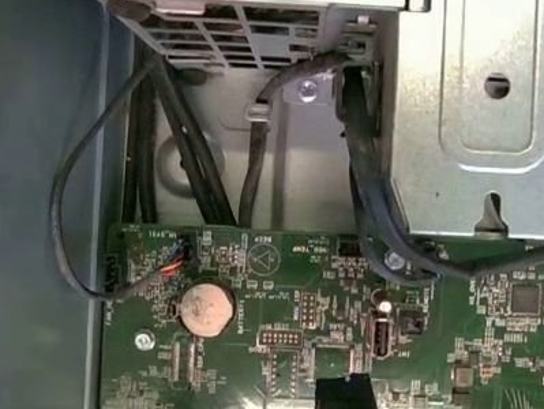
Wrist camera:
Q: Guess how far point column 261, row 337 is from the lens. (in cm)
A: approx. 21.2 cm
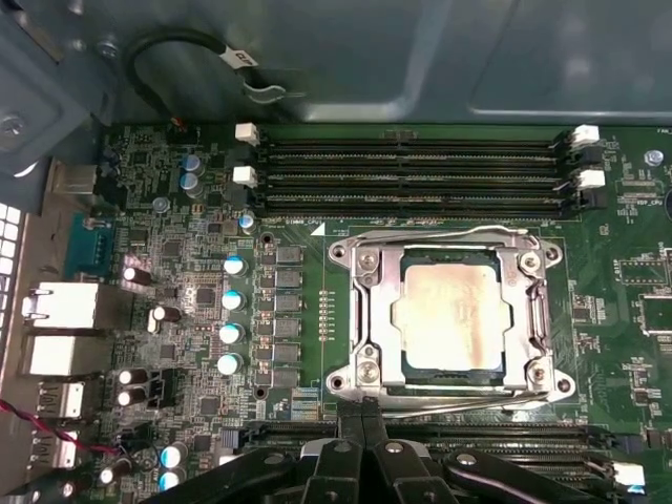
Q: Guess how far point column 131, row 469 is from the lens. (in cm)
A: approx. 16.8 cm
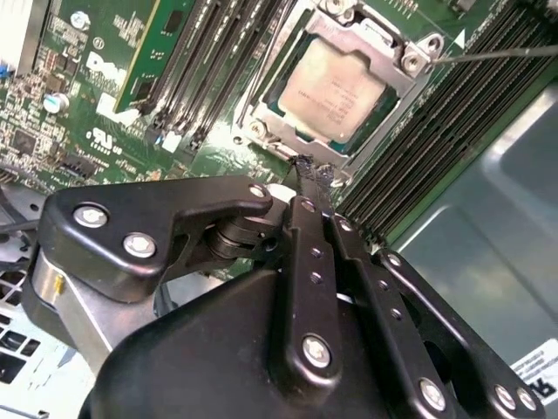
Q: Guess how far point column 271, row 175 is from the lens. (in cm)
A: approx. 20.2 cm
